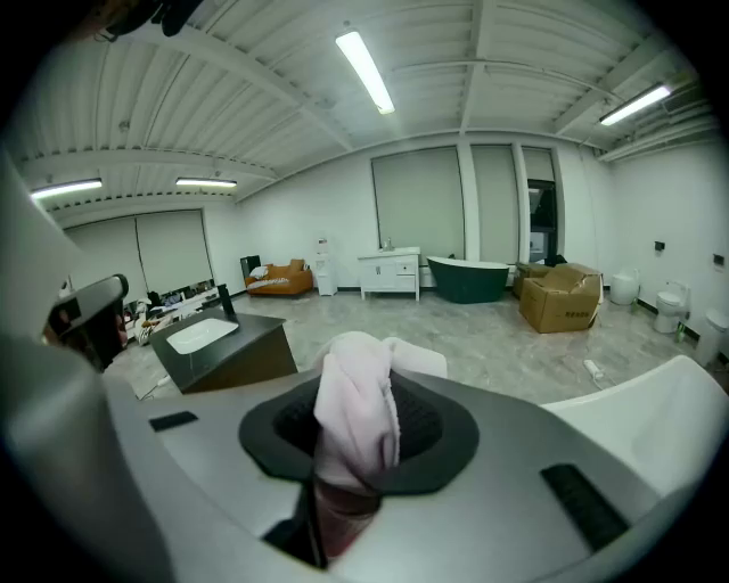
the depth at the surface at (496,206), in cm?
~237.1 cm
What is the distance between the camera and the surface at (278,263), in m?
~4.234 m
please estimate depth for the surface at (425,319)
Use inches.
~83.0 in
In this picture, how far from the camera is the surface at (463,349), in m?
~1.437 m
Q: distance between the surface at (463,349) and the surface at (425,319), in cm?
~70.6 cm
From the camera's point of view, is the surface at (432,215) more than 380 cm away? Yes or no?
no
